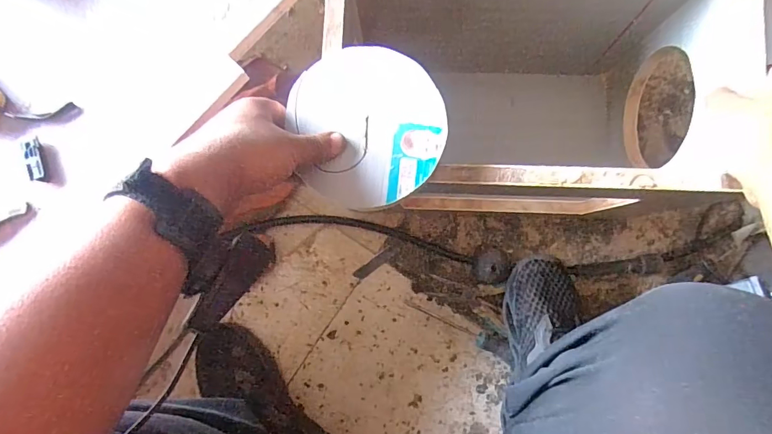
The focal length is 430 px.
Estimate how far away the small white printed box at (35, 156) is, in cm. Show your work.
Endpoints: (31, 138), (40, 181)
Actual size ≈ 4.5 cm
Apparent size = √((40 − 31)² + (181 − 138)²) = 44 px
Distance = focal length × actual size ÷ apparent size = 430 × 4.5 ÷ 44 = 44.0 cm
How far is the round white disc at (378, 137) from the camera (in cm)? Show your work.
Endpoints: (366, 45), (366, 210)
Actual size ≈ 14.4 cm
Apparent size = 210 − 45 = 165 px
Distance = focal length × actual size ÷ apparent size = 430 × 14.4 ÷ 165 = 37.5 cm
